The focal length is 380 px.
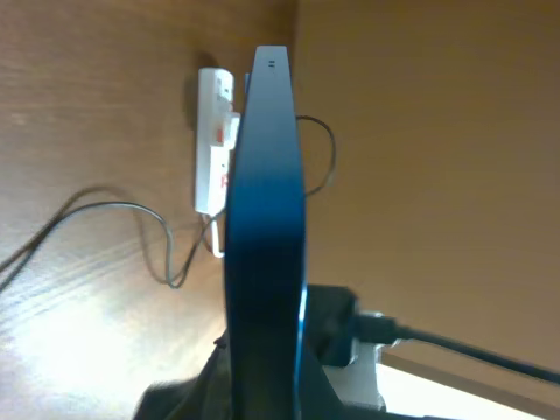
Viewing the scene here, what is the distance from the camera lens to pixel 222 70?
52.2cm

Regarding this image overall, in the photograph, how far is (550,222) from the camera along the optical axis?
72.8cm

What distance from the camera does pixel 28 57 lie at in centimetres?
28.7

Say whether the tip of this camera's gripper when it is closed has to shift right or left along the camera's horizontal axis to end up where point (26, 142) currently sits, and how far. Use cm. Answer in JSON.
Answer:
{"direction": "left", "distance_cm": 20.0}

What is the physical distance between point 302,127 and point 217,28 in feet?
1.223

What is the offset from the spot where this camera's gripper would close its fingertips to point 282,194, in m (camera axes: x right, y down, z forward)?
(0.003, -0.036, -0.036)

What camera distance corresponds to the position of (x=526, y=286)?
764 mm

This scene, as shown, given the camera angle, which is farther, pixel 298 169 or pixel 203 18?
pixel 203 18

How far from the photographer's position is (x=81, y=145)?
34.8 centimetres

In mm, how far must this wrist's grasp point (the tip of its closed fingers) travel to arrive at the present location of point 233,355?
37

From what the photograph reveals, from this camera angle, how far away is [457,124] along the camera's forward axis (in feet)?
2.470

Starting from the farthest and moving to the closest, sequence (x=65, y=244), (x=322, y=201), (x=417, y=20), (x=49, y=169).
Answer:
(x=322, y=201) > (x=417, y=20) > (x=65, y=244) > (x=49, y=169)

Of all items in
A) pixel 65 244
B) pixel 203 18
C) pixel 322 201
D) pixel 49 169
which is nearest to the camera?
pixel 49 169

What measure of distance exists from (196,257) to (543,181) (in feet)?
2.147

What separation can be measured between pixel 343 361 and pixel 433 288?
2.301 ft

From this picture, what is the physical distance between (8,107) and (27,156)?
0.131 feet

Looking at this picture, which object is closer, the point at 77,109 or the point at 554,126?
the point at 77,109

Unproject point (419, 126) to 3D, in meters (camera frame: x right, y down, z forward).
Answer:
(0.286, -0.171, 0.780)

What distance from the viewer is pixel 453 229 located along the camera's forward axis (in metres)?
0.792

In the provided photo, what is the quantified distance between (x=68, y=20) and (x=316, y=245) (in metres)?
0.705

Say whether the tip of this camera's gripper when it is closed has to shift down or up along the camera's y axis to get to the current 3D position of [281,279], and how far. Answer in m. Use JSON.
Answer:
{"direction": "up", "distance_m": 0.024}

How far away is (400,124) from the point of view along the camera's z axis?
0.793m

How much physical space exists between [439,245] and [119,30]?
0.710 m

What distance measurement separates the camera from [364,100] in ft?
2.663

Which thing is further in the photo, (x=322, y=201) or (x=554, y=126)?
(x=322, y=201)

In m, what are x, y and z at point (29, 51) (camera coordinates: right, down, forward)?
(-0.194, -0.122, 0.287)

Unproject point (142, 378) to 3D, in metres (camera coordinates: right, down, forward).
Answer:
(-0.185, 0.228, 0.505)
